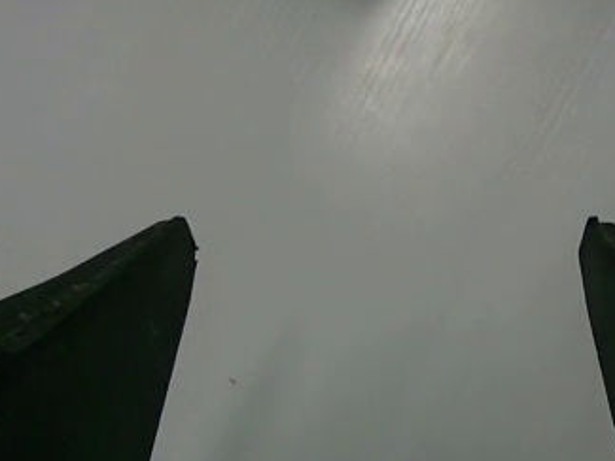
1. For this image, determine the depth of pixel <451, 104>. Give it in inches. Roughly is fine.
15
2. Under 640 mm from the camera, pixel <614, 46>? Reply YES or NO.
YES
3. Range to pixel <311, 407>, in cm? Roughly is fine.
38
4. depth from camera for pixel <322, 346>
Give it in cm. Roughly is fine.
38
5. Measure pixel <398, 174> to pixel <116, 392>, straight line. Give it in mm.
273
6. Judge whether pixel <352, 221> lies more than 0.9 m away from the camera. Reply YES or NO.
NO
